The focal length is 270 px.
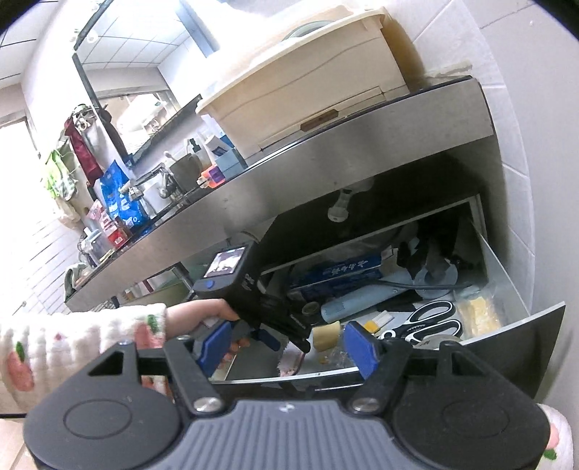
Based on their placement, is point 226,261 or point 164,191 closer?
point 226,261

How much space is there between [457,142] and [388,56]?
25.2 cm

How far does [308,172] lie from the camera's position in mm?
304

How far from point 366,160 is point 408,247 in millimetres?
200

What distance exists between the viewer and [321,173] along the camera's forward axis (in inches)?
11.84

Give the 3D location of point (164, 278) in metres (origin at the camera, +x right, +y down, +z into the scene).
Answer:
(-0.440, 0.056, 0.885)

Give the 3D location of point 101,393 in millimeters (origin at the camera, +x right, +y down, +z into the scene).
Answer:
(-46, 32, 49)

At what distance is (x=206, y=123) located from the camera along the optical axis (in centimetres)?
73.8

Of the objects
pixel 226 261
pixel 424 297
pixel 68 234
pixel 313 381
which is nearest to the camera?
pixel 313 381

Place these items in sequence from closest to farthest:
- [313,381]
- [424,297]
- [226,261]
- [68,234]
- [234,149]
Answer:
[313,381] < [226,261] < [424,297] < [234,149] < [68,234]

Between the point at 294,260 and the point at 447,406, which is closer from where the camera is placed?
the point at 447,406

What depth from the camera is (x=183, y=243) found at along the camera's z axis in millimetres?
408

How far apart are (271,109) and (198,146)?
1.506 ft

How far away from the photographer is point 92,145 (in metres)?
0.87

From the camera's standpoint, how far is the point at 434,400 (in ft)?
0.17

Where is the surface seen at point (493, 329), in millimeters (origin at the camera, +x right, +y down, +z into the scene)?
(257, 84, 261)

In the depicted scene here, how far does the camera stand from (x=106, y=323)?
0.788 feet

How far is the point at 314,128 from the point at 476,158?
0.953ft

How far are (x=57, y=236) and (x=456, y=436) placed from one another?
170.7cm

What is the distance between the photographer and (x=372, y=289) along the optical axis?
17.28 inches

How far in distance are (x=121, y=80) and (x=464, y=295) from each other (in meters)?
2.65

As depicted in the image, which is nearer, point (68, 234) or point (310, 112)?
point (310, 112)

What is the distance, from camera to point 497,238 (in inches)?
13.22
